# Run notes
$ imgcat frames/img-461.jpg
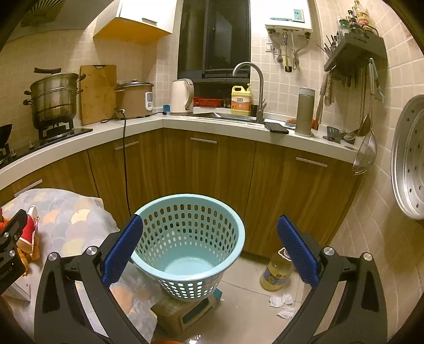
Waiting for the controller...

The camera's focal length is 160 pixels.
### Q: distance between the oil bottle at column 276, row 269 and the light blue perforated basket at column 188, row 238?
519 millimetres.

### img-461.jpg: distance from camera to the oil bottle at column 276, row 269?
668 millimetres.

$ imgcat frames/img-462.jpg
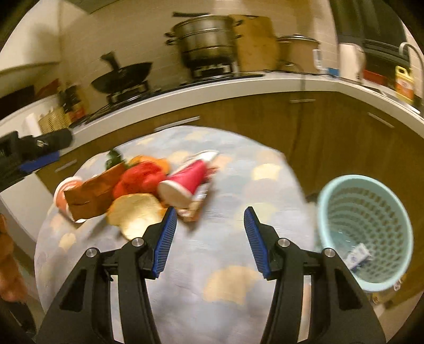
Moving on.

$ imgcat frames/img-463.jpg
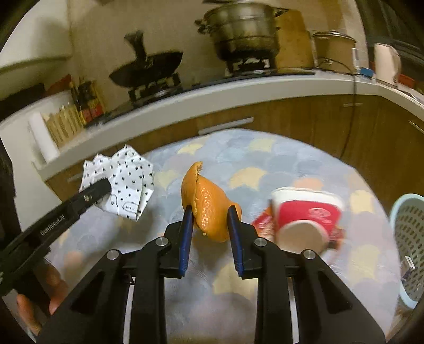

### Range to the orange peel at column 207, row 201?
124 millimetres.

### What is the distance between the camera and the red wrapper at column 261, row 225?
168 millimetres.

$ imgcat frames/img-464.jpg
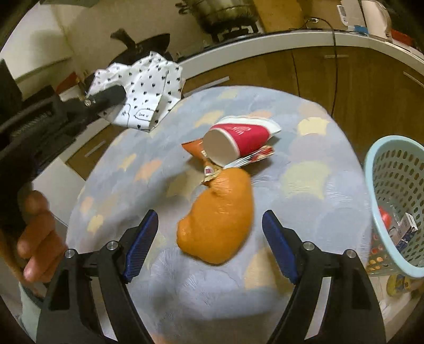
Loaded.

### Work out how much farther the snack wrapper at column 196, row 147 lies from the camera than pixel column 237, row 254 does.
68 millimetres.

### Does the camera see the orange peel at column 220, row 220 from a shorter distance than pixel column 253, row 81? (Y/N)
Y.

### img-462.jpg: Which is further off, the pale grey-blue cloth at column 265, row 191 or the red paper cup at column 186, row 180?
The pale grey-blue cloth.

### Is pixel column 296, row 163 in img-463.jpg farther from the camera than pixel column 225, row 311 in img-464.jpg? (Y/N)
Y.

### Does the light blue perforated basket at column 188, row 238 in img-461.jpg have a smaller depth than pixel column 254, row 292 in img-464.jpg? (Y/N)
N.

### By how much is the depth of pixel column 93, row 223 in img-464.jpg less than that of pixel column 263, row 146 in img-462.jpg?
93 millimetres.

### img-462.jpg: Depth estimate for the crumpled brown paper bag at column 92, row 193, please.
192 millimetres.

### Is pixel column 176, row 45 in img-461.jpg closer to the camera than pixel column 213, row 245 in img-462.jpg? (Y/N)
N.

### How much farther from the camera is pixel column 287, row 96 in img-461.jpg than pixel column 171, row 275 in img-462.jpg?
833 millimetres.

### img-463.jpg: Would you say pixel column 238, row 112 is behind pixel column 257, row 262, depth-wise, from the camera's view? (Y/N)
Y.

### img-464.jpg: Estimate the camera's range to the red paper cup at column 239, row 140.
163 millimetres.

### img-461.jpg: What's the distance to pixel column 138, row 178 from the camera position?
800 millimetres.

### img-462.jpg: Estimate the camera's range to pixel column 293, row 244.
72 millimetres.

